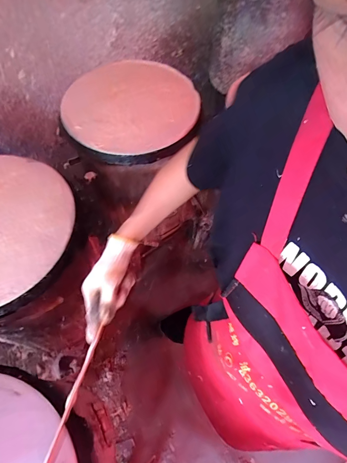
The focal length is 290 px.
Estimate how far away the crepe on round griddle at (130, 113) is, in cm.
81.5
